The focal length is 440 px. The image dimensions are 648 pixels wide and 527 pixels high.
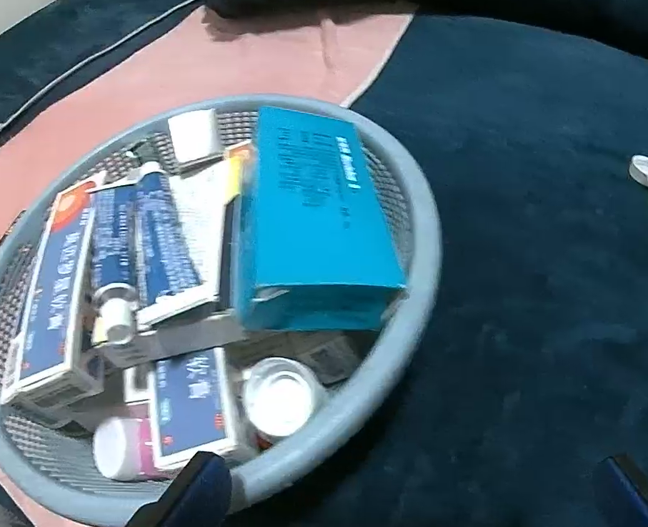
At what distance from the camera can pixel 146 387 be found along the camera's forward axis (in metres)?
0.196

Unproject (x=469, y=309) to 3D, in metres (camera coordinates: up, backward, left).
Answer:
(-0.025, -0.234, -0.080)

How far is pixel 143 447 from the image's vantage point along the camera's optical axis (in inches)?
7.10

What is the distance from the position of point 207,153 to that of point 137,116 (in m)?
0.332

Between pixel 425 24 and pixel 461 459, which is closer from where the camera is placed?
pixel 461 459

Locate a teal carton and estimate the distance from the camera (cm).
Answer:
(313, 221), 16.9 cm

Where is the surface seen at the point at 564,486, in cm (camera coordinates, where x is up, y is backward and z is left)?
(-10.1, -15.9, -10.7)

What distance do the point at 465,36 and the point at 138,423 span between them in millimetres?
566

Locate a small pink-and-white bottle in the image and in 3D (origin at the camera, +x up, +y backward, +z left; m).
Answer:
(123,447), at (-0.079, -0.176, 0.097)

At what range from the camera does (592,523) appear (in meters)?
0.144

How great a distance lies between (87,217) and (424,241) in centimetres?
16.9

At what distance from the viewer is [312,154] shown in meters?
0.203

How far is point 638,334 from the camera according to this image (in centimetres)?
20.2

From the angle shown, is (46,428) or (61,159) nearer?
(46,428)

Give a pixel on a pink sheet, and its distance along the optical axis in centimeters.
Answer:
(84, 92), 56.1 centimeters

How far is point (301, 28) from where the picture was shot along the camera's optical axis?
582 millimetres

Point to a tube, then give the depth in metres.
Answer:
(163,235), 0.169 metres

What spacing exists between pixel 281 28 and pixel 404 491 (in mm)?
628

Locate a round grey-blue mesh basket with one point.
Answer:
[413, 285]

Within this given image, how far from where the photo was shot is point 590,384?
0.622 feet

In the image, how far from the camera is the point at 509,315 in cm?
22.7

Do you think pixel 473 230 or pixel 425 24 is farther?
pixel 425 24

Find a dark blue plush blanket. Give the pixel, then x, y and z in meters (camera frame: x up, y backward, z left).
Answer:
(534, 257), at (0.007, -0.252, -0.130)
